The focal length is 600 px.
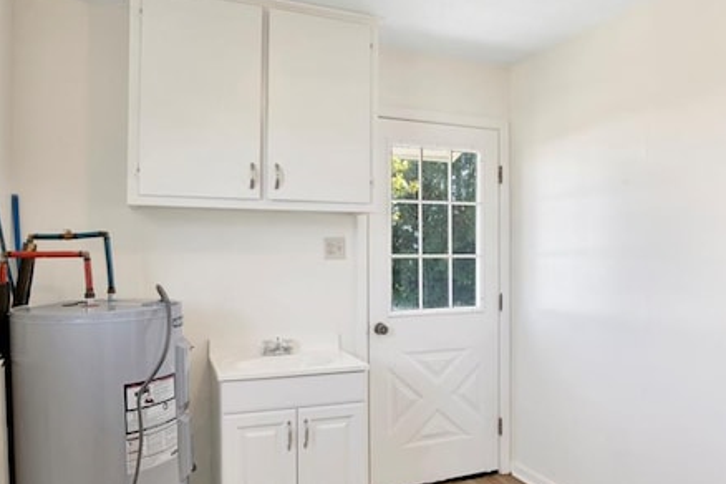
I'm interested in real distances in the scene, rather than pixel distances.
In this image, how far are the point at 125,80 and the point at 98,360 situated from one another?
1.35m

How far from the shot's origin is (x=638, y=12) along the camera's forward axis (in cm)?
253

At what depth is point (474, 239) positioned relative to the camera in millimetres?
3408

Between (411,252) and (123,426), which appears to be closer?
(123,426)

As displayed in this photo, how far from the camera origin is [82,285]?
2.72 meters

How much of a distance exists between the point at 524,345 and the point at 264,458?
5.20 ft

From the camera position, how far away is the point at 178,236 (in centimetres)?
283

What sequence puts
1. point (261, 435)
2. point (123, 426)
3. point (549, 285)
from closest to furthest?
point (123, 426)
point (261, 435)
point (549, 285)

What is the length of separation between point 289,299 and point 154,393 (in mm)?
984

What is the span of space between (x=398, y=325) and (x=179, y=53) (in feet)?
5.57

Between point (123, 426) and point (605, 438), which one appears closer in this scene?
point (123, 426)

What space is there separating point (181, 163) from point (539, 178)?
1834mm

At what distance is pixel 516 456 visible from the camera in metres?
3.39

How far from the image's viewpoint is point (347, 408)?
2.64 metres

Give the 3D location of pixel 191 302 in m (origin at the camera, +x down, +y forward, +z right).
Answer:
(0.28, 2.86, -0.78)

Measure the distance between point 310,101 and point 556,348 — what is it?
176 cm

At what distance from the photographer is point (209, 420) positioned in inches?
113

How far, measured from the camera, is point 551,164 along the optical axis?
10.2ft

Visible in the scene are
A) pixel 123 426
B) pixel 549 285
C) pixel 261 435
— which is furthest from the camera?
pixel 549 285

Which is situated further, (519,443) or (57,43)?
(519,443)

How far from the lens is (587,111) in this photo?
285 cm

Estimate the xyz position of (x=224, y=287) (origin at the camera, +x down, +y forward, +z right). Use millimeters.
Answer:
(215, 2907, -646)

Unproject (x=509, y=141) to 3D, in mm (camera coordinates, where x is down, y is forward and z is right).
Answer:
(-592, 3442, 869)
